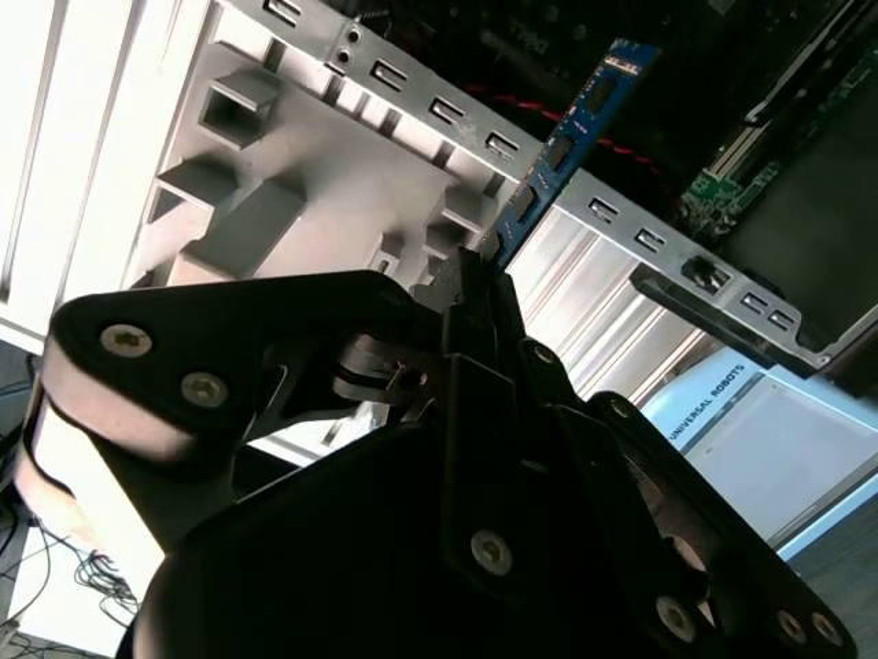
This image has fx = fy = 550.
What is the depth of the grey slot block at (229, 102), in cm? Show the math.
Real size: about 3.8 cm
Edges: (207, 95), (268, 116)
Apparent size = sqrt((268 - 207)^2 + (116 - 95)^2) = 65 px
Distance = focal length * real size / apparent size = 550 * 3.8 / 65 = 32.2 cm
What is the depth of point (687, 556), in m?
0.101
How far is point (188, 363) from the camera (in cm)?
7.8
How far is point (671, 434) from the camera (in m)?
0.423
